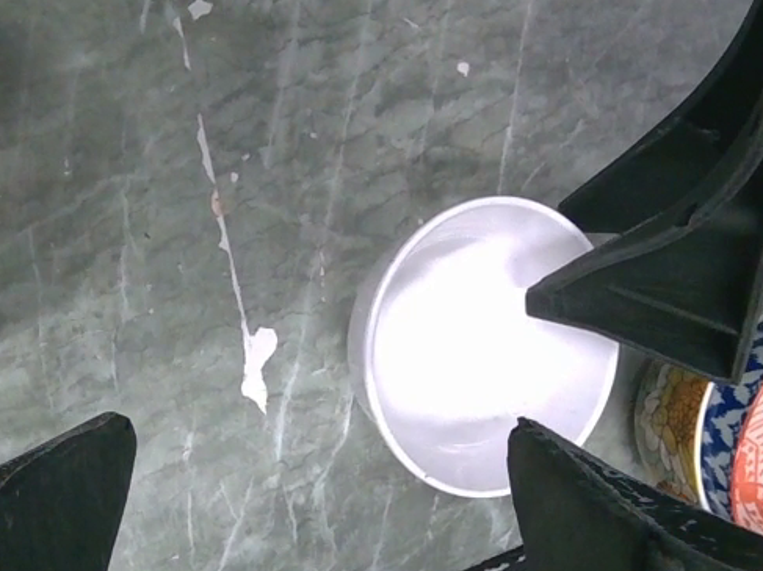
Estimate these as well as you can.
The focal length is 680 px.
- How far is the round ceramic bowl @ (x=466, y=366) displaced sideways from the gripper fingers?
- 6 centimetres right
